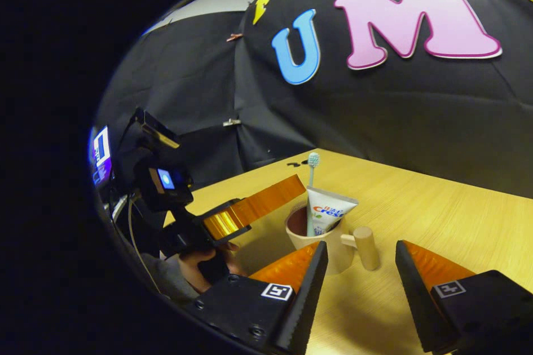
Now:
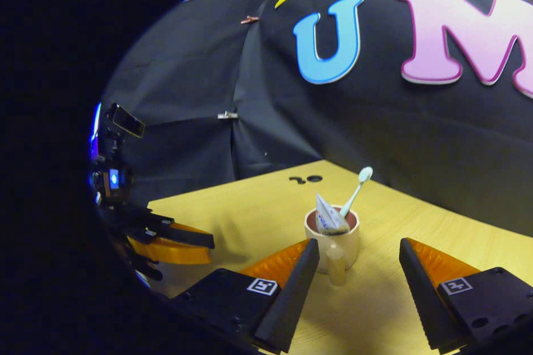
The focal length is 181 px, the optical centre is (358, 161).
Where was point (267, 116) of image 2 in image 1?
[265, 118]
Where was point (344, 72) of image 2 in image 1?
[314, 72]
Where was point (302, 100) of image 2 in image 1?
[290, 100]
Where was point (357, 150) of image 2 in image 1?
[341, 134]
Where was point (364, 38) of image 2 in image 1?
[320, 44]
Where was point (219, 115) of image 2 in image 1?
[224, 123]
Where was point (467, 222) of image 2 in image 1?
[433, 180]
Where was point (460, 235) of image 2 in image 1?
[423, 189]
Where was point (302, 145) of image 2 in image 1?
[298, 138]
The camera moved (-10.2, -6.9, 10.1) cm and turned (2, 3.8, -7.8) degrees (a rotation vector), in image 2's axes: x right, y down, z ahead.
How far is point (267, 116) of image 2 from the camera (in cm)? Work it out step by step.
Match in image 1: (265, 118)
Lens distortion: too large to triangulate
Depth by eye ≈ 77.9 cm
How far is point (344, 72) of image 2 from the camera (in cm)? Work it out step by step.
Match in image 1: (314, 72)
Lens distortion: too large to triangulate
Depth by eye ≈ 43.0 cm
